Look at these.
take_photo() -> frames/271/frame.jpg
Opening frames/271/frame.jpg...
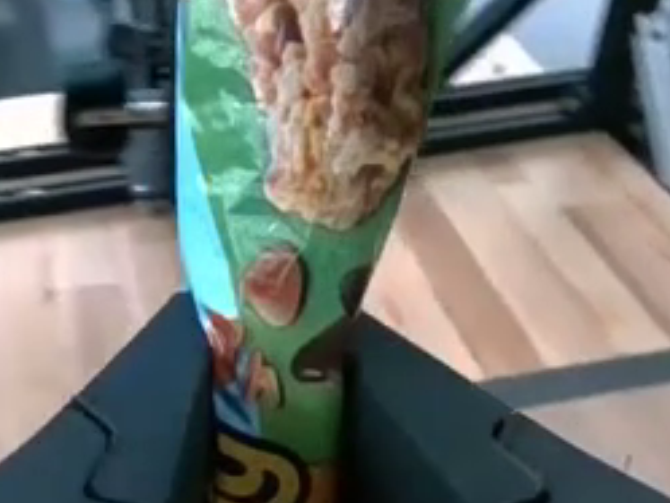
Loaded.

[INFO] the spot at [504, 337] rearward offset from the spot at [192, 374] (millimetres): 551
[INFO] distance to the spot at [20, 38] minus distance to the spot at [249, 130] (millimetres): 2451
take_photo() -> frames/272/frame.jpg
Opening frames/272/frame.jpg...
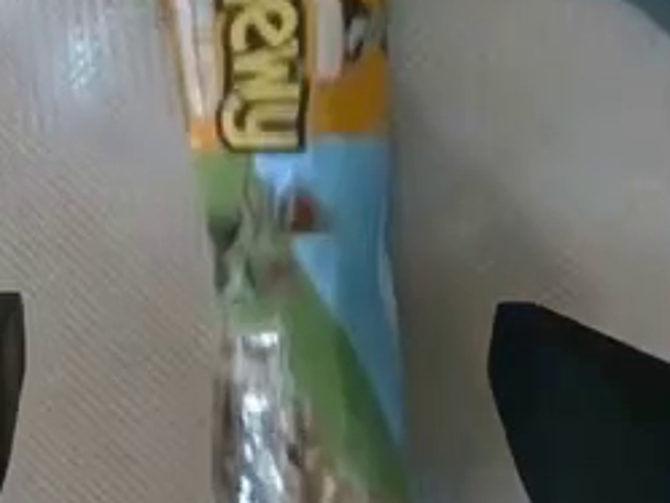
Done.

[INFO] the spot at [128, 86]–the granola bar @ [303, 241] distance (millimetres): 47
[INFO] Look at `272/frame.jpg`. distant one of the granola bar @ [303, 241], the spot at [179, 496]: spot at [179, 496]
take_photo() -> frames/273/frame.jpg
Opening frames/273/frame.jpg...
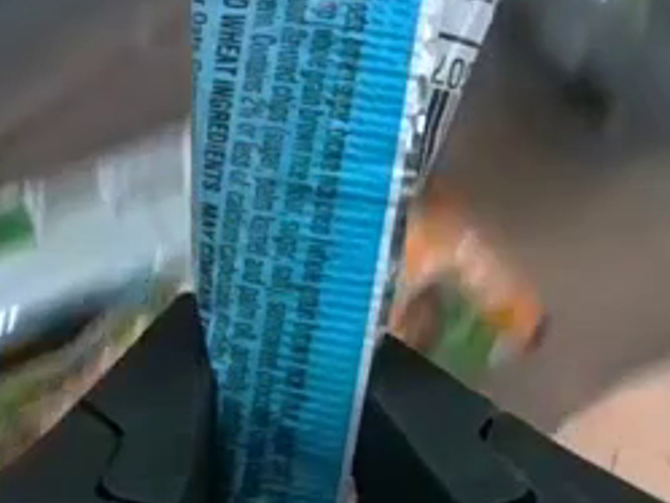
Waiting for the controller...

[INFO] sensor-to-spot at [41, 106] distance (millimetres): 219
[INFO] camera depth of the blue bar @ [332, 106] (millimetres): 76
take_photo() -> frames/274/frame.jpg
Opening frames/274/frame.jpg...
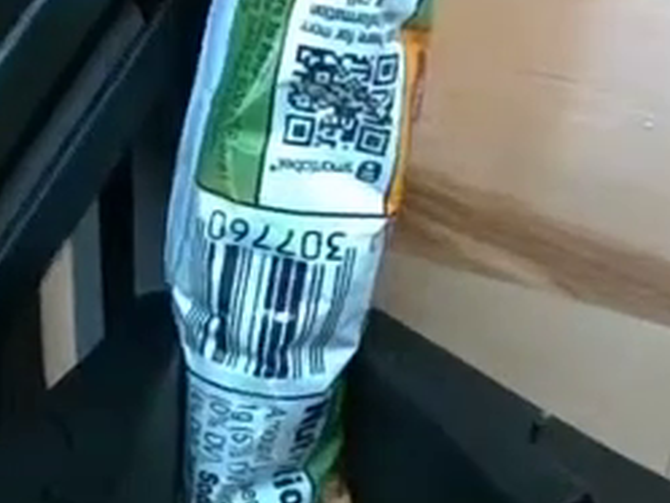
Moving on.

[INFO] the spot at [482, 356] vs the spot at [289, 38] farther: spot at [482, 356]
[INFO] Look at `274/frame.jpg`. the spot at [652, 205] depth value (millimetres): 93
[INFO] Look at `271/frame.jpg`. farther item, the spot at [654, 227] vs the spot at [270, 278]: spot at [654, 227]
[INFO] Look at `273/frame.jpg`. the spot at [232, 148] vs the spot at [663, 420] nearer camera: spot at [232, 148]
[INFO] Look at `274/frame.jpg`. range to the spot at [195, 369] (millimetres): 91
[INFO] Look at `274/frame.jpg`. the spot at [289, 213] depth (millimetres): 86
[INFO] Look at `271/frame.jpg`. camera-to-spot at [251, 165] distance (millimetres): 87
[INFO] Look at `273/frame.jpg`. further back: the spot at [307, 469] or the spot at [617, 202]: spot at [617, 202]
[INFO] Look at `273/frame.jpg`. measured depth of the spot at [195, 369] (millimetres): 81
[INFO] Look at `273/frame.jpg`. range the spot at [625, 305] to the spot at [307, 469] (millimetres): 204
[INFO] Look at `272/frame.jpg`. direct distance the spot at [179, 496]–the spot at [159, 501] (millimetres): 4
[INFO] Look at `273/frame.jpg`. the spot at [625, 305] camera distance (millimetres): 268
